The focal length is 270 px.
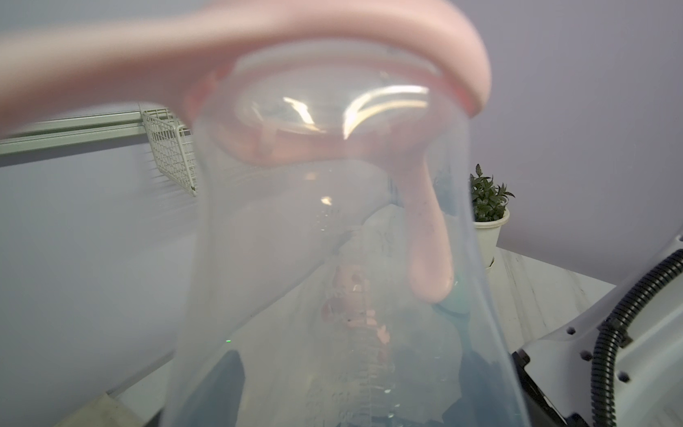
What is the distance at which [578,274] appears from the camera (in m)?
0.63

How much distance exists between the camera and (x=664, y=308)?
16.7 centimetres

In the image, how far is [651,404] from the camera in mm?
165

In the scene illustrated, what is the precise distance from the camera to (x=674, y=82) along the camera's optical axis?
1.570 ft

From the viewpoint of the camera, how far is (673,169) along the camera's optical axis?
1.682 ft

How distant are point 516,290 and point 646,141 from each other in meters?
0.38

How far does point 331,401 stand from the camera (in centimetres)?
7.0

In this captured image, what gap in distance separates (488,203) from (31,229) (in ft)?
2.54

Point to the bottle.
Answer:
(341,227)

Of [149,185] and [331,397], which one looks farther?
[149,185]

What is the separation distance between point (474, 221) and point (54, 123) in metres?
0.71

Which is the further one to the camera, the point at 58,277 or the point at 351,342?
the point at 58,277

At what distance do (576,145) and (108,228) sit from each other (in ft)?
3.05

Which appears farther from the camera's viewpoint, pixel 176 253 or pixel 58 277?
pixel 176 253

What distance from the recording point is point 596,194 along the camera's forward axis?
1.988 feet

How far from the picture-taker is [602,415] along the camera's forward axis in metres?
0.16

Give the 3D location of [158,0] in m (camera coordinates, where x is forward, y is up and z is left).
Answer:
(0.402, 0.290, 0.264)

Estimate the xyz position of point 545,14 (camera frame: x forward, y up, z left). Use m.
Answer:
(0.570, 0.409, -0.449)
